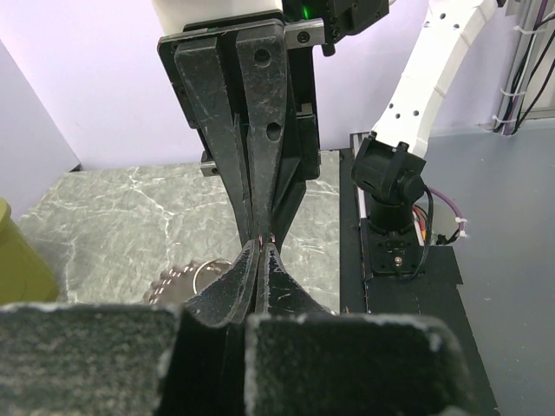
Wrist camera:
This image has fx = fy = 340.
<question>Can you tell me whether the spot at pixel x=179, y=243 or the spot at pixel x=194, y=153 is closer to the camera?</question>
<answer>The spot at pixel x=179, y=243 is in front.</answer>
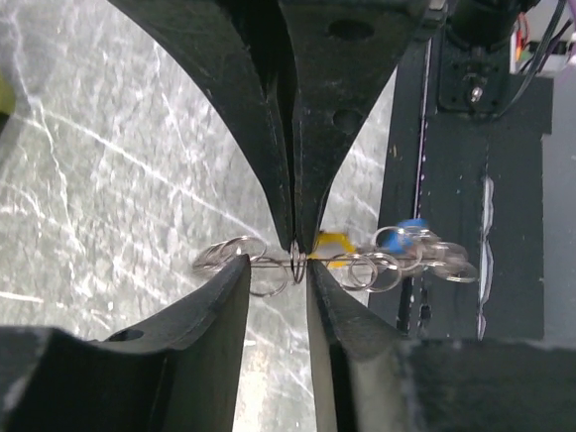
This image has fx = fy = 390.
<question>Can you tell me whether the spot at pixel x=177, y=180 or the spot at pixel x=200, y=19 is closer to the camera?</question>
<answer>The spot at pixel x=200, y=19 is in front.</answer>
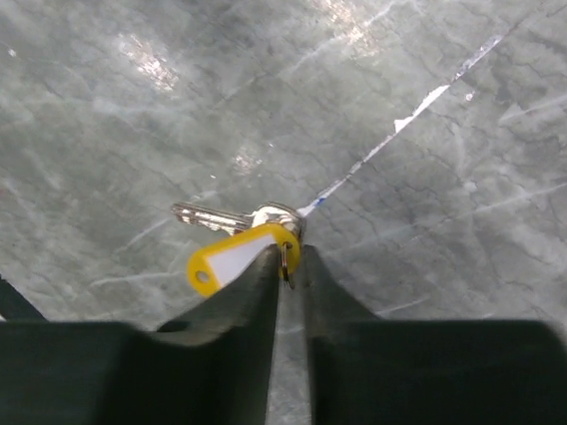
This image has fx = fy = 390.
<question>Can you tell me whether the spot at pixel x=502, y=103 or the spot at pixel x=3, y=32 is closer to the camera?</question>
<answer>The spot at pixel x=502, y=103 is in front.</answer>
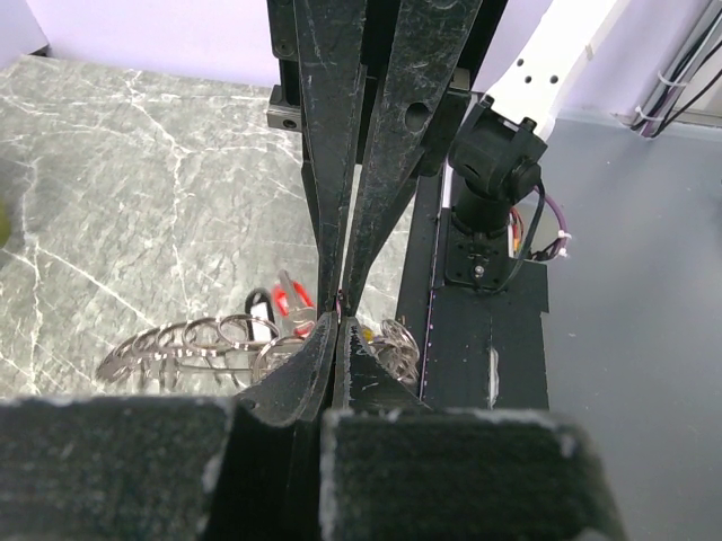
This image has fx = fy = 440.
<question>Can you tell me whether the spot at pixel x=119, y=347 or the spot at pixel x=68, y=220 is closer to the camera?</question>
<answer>The spot at pixel x=119, y=347 is in front.</answer>
